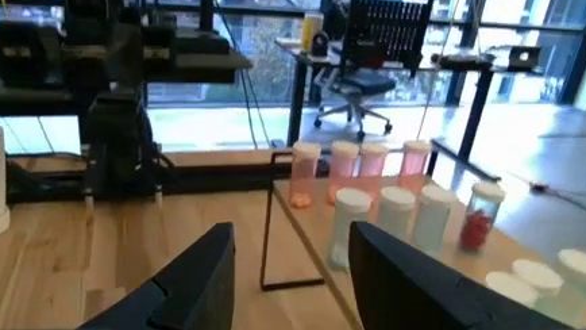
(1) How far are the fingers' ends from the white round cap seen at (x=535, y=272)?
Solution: approximately 0.218m
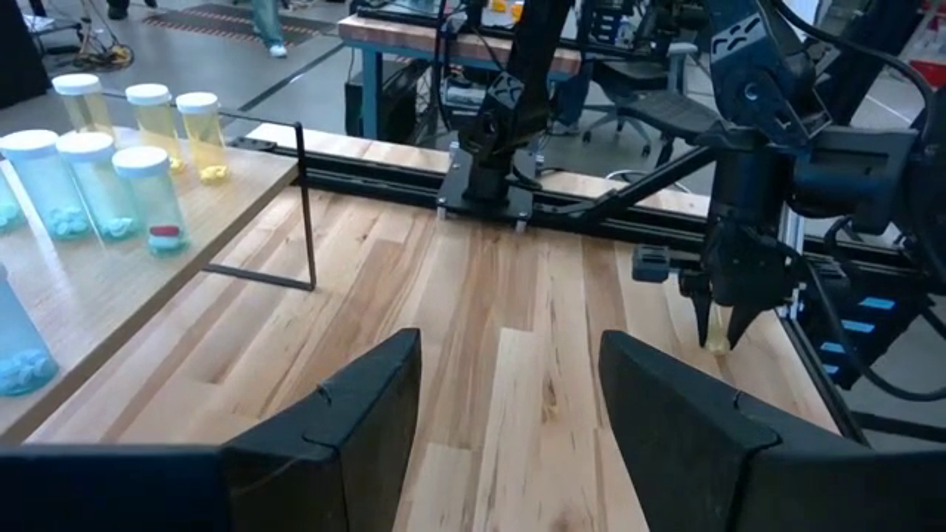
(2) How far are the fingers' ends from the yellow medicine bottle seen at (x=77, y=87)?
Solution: approximately 0.396m
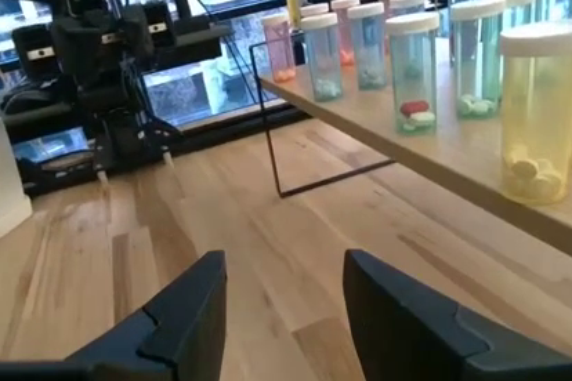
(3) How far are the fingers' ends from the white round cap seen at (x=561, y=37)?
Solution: approximately 0.115m
